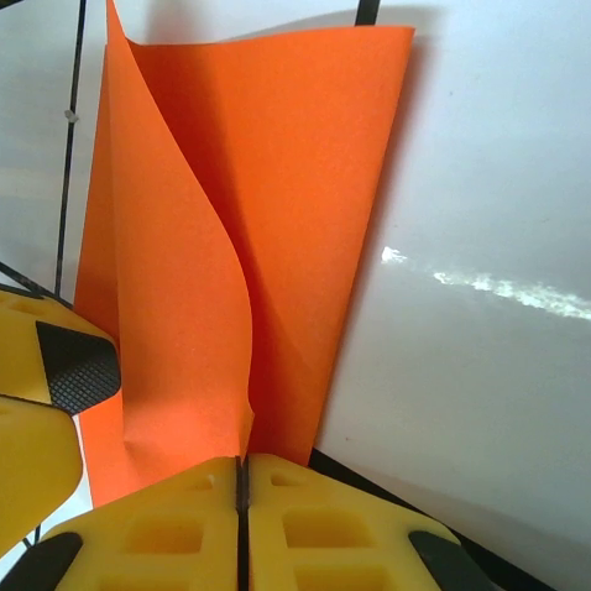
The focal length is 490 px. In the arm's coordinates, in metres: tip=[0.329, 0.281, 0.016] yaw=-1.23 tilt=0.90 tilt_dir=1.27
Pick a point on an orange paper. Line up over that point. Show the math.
Orange paper: pixel (240, 153)
Where the gripper would land: (265, 474)
Offset right in the picture ≈ 0.002 m
Offset up in the picture ≈ 0.062 m
Picture right, in the arm's axes = (cos(yaw), sin(yaw)) = (cos(-1.23), sin(-1.23)) = (0.334, -0.942)
Picture up, in the arm's axes = (-sin(yaw), cos(yaw)) = (0.942, 0.334)
Move = offset right × picture right + offset up × picture up = 0.002 × (0.334, -0.942) + 0.062 × (0.942, 0.334) = (0.059, 0.019) m
New position = tip + move = (0.329, 0.281) + (0.059, 0.019) = (0.388, 0.300) m
Distance to move = √(0.059² + 0.019²) = 0.062 m
Already lined up (within 0.02 m)? 0.062 ≥ 0.02, so no
